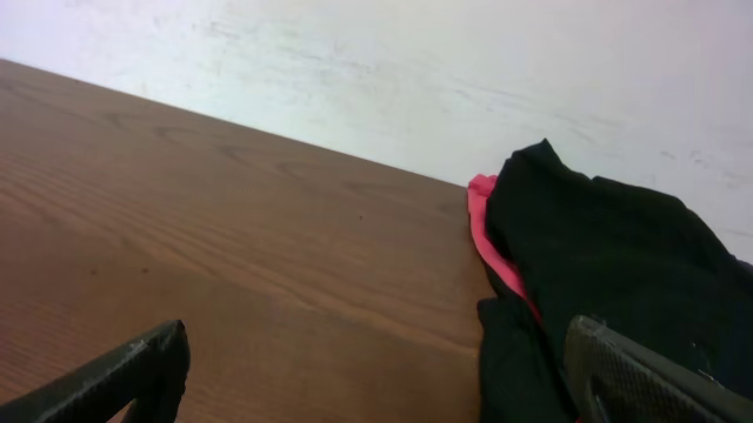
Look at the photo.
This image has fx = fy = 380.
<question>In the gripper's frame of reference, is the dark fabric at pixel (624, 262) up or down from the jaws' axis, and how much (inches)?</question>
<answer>down 5.9</answer>
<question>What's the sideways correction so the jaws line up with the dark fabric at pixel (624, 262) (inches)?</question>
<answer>right 10.6</answer>
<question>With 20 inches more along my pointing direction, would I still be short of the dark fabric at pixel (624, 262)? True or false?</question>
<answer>false</answer>
